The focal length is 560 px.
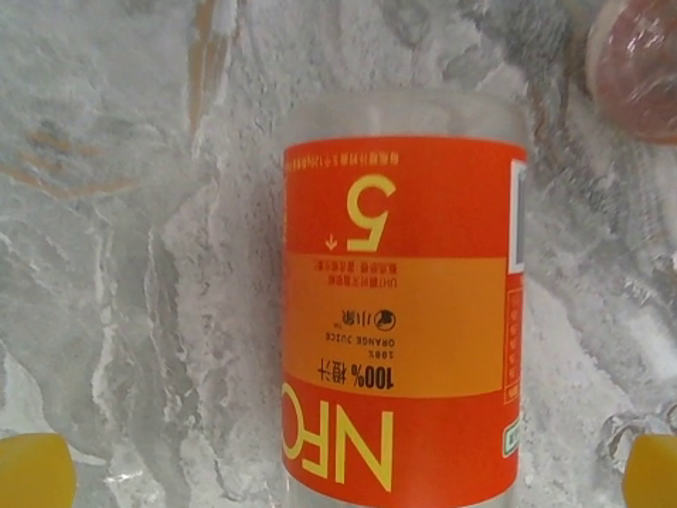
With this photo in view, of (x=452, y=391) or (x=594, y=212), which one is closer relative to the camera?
(x=452, y=391)

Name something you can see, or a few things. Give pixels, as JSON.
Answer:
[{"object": "orange-labelled clear bottle", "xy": [397, 328]}]

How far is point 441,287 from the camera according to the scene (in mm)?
111

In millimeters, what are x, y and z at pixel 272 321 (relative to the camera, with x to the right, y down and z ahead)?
(-19, 20, 163)

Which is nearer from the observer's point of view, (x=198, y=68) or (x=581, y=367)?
(x=198, y=68)

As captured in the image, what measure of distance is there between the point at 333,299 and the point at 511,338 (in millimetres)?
40

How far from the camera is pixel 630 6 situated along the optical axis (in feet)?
0.545

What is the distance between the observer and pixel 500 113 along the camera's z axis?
0.606ft

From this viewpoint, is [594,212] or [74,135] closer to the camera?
[74,135]

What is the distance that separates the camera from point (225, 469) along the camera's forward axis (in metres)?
0.157

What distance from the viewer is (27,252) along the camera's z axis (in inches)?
5.75

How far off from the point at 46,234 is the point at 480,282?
113mm

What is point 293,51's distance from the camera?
168 millimetres

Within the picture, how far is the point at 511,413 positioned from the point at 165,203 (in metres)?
0.106

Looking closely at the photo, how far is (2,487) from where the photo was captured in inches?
3.00

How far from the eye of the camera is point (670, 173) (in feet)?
0.669

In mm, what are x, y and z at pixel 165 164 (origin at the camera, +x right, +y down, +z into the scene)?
(-49, -25, 156)

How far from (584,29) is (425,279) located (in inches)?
5.50
